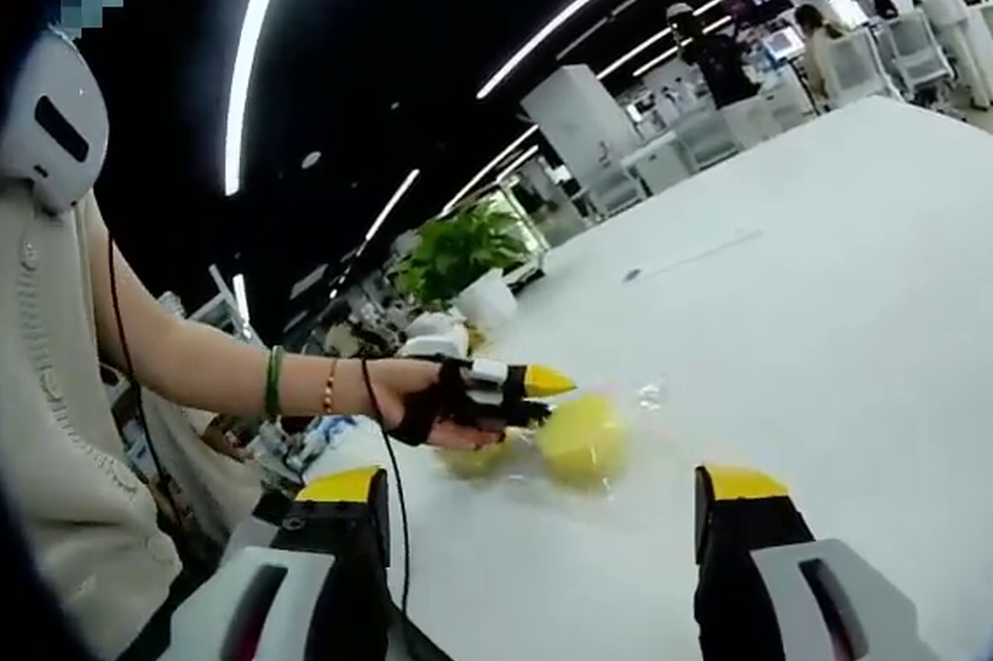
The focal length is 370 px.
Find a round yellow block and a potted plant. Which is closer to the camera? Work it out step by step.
Round yellow block: pixel (582, 439), depth ≈ 27.7 cm
Potted plant: pixel (455, 266), depth ≈ 88.5 cm
Comparison: 27.7 < 88.5
Closer: round yellow block
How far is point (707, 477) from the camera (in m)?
0.089
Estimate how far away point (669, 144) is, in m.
2.813
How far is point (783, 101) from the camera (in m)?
2.014
